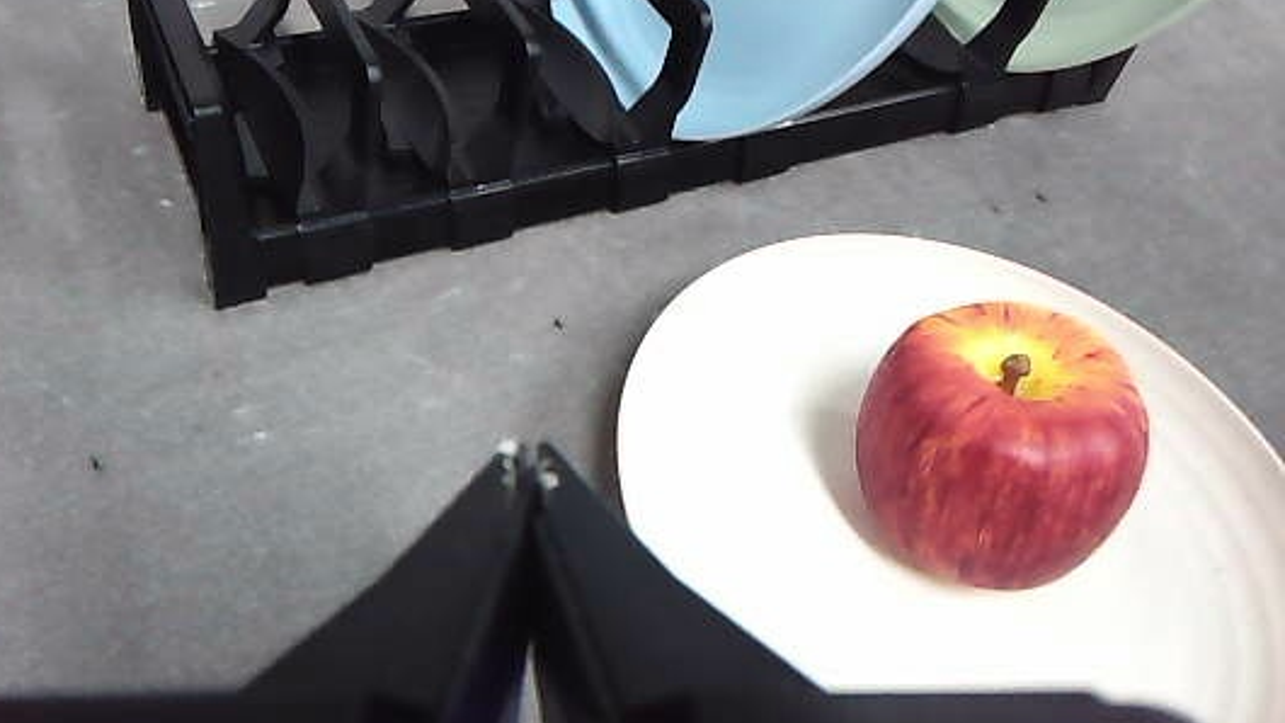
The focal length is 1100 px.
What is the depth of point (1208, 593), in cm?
30.9
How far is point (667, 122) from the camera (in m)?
0.396
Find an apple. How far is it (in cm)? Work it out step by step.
Position in the image: (1002, 437)
Edges: (966, 581), (1035, 305)
Apparent span = √((1035 - 966)² + (581 - 305)²) = 284 px
Physical span ≈ 7.6 cm
Distance = focal length × physical span / apparent span = 1100 × 7.6 / 284 = 29.4 cm
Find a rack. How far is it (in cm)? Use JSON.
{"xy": [372, 137], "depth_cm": 34.7}
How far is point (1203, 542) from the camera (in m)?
0.321
